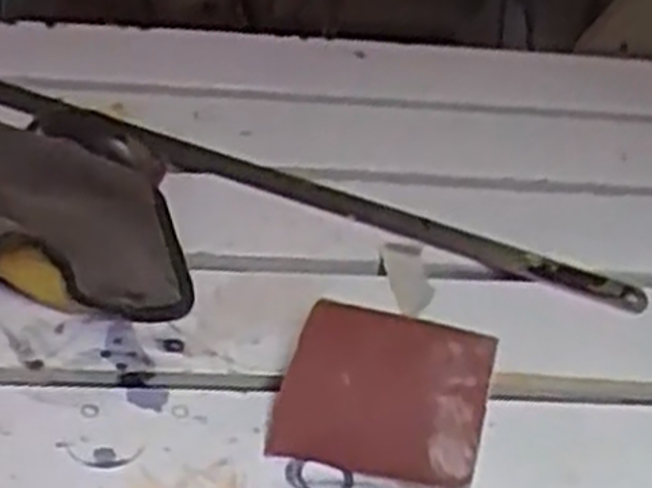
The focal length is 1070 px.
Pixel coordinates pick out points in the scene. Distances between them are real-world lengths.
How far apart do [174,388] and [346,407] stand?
0.091 metres

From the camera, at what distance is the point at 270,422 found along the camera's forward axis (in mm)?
535

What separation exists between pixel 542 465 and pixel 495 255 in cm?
17.6

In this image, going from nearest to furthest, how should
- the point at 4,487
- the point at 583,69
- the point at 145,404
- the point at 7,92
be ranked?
the point at 4,487, the point at 145,404, the point at 7,92, the point at 583,69

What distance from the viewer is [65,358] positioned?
55.4cm

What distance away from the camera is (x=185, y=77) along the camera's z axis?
804mm

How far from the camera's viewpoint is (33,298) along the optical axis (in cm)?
57.8

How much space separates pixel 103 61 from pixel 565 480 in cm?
46.6

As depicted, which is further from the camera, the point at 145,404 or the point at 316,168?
the point at 316,168

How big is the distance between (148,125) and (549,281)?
0.920 ft

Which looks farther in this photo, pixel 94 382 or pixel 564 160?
pixel 564 160

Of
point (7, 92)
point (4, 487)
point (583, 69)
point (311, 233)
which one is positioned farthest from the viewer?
point (583, 69)

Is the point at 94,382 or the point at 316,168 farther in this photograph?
the point at 316,168

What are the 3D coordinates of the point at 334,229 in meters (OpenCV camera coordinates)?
(0.005, -0.009, 0.675)

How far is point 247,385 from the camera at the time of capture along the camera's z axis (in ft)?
1.844

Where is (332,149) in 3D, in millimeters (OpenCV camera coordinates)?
(4, -64, 748)

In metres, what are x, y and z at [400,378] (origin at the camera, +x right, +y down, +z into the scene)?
(0.037, 0.067, 0.535)

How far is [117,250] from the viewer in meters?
0.602

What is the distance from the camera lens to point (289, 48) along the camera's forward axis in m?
0.860

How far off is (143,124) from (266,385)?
243 millimetres

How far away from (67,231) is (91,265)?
29 mm

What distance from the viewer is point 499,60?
86.3 centimetres

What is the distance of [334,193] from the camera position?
2.296 ft
